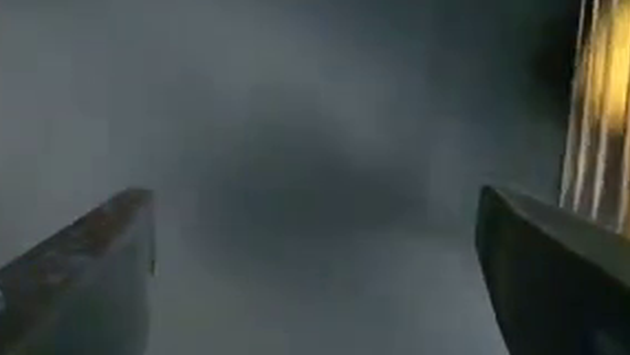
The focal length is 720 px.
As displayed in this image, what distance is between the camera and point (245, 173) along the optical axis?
11.43 inches

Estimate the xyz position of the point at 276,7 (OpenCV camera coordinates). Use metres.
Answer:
(-0.016, -0.070, 0.287)

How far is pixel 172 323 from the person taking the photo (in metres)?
0.293

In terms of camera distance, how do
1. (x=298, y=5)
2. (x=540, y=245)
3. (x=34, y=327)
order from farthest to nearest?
(x=298, y=5) > (x=540, y=245) > (x=34, y=327)

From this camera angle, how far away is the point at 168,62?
11.29 inches

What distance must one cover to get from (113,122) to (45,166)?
0.034 m

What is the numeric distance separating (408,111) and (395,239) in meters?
0.052

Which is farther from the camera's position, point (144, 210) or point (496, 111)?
point (496, 111)

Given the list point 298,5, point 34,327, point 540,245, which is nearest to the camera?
point 34,327

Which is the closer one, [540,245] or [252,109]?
[540,245]

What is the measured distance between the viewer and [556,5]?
0.949 feet

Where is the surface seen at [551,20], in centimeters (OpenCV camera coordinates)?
(9.5, -6.4, 29.0)

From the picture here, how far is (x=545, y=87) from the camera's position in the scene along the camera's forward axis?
0.957ft

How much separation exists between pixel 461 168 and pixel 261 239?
0.085m

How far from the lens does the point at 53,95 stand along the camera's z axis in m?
0.287

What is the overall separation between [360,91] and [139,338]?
0.672 feet

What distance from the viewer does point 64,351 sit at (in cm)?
6.9

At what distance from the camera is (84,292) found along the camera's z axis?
73 millimetres

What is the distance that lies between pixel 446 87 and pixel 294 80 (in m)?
0.061

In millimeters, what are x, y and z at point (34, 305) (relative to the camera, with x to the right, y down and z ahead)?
(-27, 12, 68)

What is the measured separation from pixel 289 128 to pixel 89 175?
84 mm

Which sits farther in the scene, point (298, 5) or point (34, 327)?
point (298, 5)

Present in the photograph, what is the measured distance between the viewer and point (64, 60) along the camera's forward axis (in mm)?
286
